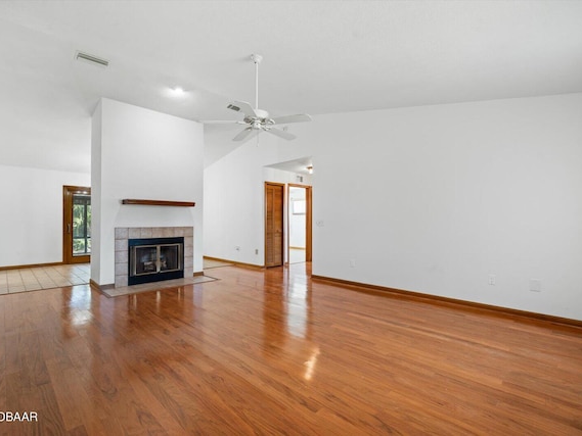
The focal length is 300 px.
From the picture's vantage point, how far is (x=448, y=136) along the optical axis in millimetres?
4450

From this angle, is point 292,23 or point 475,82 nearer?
point 292,23

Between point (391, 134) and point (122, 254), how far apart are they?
490cm

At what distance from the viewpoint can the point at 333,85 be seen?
13.4 feet

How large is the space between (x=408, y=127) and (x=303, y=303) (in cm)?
319

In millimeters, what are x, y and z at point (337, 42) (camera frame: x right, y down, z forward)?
(453, -1751, 3021)

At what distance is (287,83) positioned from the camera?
4.04 m

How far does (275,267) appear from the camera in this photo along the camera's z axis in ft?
24.4

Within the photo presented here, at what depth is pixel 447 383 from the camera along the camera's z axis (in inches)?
89.5

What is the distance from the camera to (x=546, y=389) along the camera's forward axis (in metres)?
2.24

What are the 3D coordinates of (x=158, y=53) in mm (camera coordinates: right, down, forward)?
(-1506, -1859, 3373)

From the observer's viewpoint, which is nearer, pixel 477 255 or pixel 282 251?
pixel 477 255

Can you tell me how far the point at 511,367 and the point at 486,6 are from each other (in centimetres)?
291

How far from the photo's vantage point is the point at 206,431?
1689 mm

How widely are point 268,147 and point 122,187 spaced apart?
326cm

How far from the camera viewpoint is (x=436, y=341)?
3.05 m

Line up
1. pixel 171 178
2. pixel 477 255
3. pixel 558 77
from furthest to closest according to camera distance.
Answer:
pixel 171 178, pixel 477 255, pixel 558 77

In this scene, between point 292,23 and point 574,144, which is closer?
point 292,23

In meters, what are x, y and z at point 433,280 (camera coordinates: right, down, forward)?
(2.13, 0.94, 4.61)

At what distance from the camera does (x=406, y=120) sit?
15.9ft

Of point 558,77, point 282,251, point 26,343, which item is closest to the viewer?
point 26,343

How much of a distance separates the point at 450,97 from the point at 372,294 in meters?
3.09

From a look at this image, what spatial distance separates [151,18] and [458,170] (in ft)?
13.7
